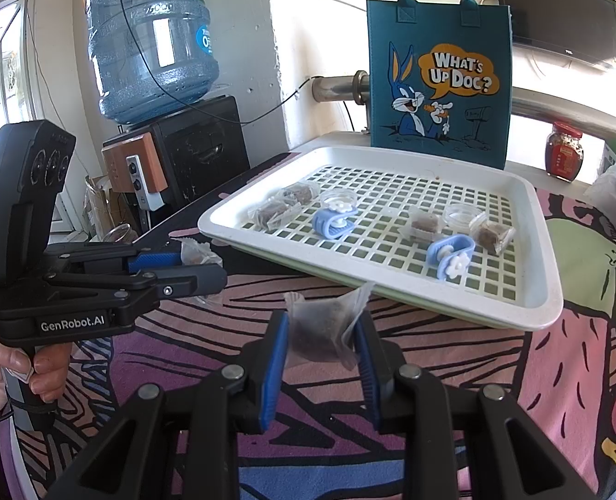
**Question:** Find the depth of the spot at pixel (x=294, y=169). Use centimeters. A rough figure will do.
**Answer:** 37 cm

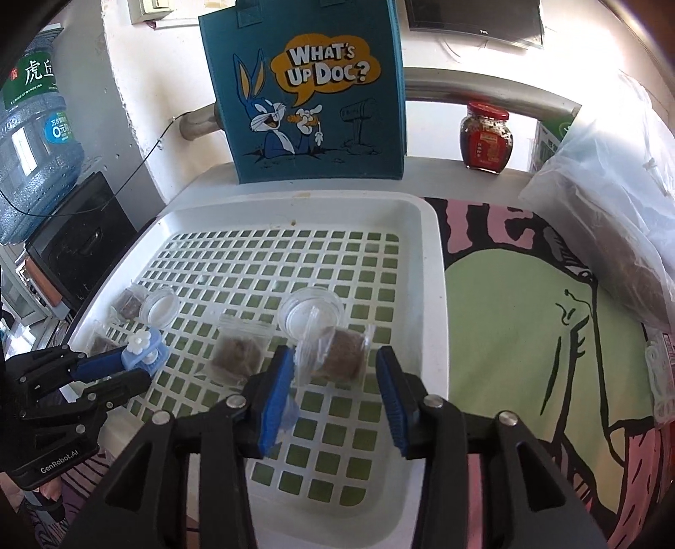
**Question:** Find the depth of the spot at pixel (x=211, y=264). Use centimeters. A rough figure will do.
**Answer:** 22 cm

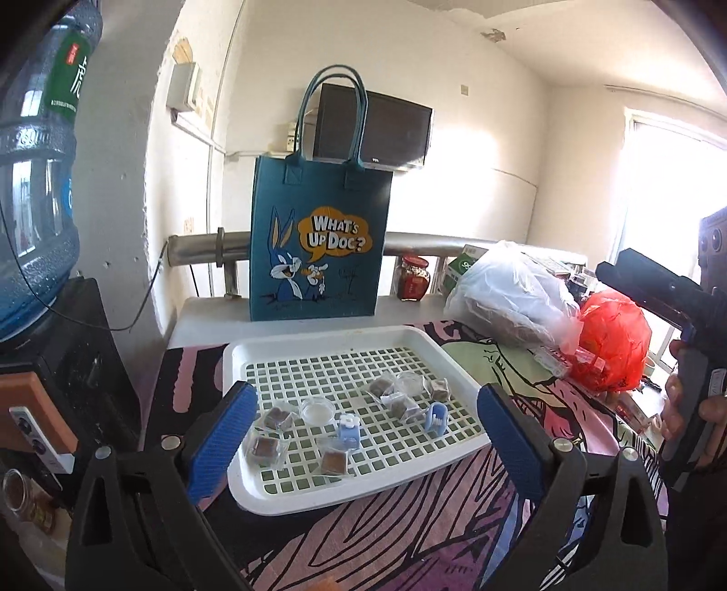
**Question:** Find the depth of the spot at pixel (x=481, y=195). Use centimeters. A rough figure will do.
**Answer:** 195 cm

